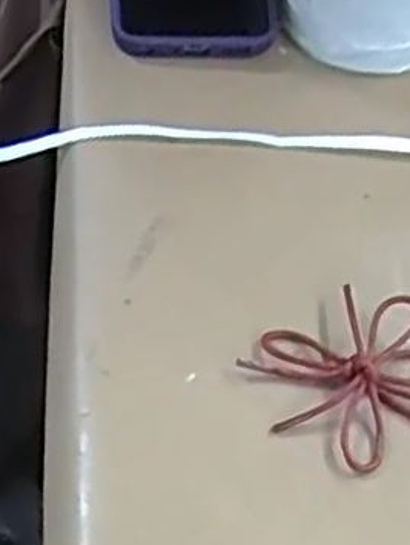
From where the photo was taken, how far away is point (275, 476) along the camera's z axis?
35.1cm

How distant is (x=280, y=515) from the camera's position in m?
0.34

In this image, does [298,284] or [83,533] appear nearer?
[83,533]

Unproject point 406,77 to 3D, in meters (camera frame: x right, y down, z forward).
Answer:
(0.099, -0.095, 0.497)

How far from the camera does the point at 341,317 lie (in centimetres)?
38.9

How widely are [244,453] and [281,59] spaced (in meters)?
0.22

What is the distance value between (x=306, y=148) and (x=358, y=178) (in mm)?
29

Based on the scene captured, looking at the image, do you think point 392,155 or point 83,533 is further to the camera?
point 392,155

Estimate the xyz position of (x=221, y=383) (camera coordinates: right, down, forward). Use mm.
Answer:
(6, 42, 373)

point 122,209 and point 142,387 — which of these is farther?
point 122,209

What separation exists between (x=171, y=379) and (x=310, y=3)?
7.68 inches

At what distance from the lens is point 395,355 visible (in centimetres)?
38.2

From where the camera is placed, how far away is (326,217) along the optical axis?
421mm

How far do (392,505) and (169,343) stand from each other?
106 mm

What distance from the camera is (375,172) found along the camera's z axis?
44.3cm

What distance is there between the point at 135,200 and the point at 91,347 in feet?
0.25

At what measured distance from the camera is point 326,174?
1.439ft

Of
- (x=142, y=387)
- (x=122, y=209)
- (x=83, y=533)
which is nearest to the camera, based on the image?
(x=83, y=533)

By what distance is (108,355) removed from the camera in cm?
37.6

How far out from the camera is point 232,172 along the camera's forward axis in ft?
1.44

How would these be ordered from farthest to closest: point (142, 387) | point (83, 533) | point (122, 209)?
point (122, 209) → point (142, 387) → point (83, 533)

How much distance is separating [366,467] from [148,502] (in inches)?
3.22

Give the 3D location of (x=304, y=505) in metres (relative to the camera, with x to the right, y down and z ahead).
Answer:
(0.036, 0.084, 0.345)
